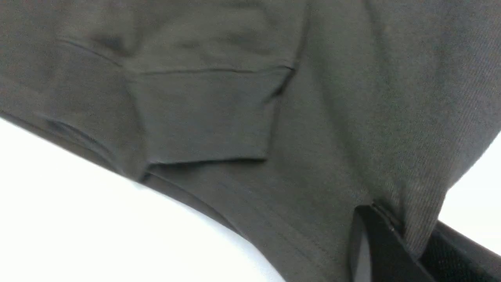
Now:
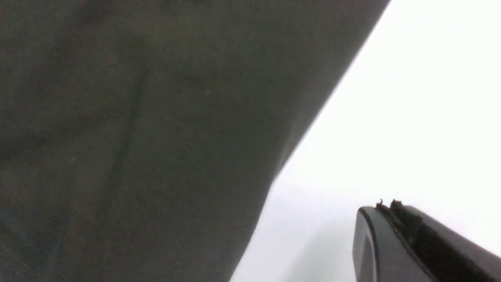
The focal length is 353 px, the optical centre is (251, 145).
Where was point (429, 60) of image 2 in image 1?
out of view
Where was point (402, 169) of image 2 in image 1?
out of view
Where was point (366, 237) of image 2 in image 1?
on the gripper
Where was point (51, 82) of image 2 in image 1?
out of view
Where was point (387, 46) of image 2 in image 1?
out of view
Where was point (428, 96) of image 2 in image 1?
out of view
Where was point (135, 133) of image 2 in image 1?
out of view
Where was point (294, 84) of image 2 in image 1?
out of view
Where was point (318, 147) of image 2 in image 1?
out of view
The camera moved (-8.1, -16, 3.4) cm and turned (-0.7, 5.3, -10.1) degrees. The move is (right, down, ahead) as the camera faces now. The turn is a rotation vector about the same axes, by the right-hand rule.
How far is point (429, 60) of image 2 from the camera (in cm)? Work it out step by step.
Match in image 1: out of view, so can't triangulate
Depth by eye ~ 18.4 cm
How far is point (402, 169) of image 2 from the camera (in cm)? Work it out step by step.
Match in image 1: out of view, so can't triangulate
Depth by eye ~ 18.5 cm
